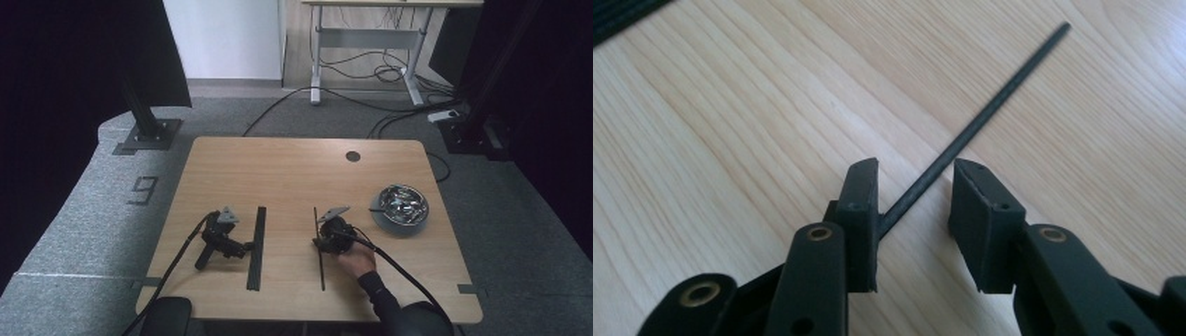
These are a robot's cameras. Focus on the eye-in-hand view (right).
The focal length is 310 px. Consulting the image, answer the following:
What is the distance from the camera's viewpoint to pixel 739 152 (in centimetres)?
11.8

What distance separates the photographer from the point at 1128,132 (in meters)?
0.121

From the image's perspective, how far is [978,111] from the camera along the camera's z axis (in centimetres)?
12.4

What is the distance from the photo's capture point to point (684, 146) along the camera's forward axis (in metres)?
0.119

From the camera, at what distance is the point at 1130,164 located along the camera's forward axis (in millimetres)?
116

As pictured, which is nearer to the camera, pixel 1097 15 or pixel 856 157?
pixel 856 157

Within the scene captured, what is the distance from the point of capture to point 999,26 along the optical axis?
139 mm

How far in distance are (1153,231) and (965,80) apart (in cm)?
8.9

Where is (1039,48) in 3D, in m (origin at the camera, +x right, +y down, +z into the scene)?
(0.067, -0.053, 0.134)

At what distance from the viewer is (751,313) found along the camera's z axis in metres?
0.059

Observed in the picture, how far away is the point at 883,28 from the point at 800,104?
0.170 ft

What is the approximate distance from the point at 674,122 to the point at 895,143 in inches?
3.56

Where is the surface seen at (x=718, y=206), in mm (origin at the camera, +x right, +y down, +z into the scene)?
(-63, 14, 112)

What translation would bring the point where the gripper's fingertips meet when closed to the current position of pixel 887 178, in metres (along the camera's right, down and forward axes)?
(-0.009, -0.002, 0.002)

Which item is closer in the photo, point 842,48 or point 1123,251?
point 1123,251

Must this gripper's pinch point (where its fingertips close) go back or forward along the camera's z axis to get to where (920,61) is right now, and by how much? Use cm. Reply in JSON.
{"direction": "forward", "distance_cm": 2.0}

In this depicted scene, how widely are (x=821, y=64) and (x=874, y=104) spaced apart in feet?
0.100

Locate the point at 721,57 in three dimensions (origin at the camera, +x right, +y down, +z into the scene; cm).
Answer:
(-7.3, -4.9, 13.3)

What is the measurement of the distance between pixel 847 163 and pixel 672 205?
0.067 meters

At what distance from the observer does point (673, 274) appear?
4.08 inches

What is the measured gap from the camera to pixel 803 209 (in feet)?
0.364

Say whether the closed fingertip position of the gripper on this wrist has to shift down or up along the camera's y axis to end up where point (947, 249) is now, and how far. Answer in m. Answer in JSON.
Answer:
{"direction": "down", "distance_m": 0.022}

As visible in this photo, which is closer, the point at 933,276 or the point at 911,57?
the point at 933,276

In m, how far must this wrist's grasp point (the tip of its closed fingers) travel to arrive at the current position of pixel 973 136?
0.032

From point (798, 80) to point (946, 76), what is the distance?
63 mm
